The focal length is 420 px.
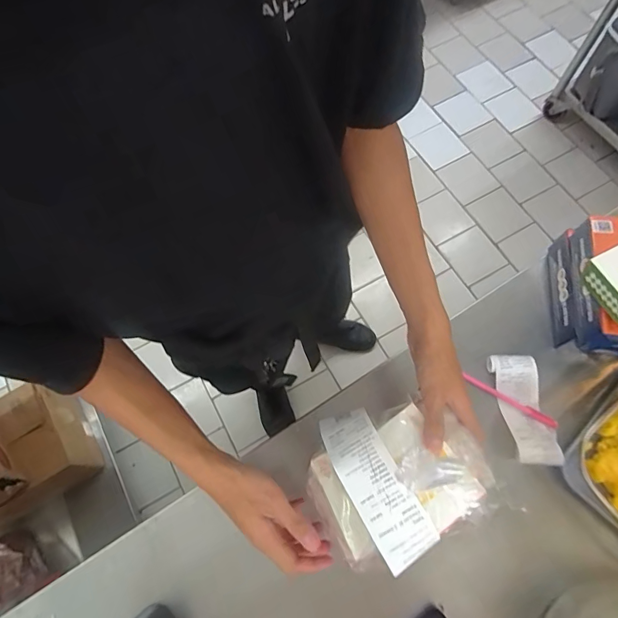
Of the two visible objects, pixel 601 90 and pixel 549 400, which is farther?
pixel 601 90

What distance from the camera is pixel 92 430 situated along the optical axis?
1.184 m

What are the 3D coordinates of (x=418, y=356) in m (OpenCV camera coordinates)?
(0.122, 0.053, 0.463)

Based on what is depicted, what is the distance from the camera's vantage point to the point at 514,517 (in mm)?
595

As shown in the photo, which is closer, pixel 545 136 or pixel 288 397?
pixel 288 397

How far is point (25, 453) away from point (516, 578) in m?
1.060

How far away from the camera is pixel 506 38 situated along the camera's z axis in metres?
1.828

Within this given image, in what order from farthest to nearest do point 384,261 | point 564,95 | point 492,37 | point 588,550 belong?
point 492,37 → point 564,95 → point 588,550 → point 384,261

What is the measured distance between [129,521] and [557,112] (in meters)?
2.010

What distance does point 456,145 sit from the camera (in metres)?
1.683

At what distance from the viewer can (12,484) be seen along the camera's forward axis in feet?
2.973

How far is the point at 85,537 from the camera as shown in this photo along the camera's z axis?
109.8 cm

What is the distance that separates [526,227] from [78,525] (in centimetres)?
172.2

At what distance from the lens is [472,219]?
1.581m

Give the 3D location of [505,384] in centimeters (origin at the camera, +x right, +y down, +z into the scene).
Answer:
(28.2, 10.8, 59.9)

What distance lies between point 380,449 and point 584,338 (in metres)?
0.347

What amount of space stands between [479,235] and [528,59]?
0.870 meters

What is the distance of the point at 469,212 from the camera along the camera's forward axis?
62.94 inches

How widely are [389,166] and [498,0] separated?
6.583 ft

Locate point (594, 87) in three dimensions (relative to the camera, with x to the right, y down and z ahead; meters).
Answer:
(0.980, -0.761, 1.433)

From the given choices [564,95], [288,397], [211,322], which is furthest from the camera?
[564,95]

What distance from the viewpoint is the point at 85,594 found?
52.4cm

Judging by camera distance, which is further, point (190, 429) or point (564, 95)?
point (564, 95)
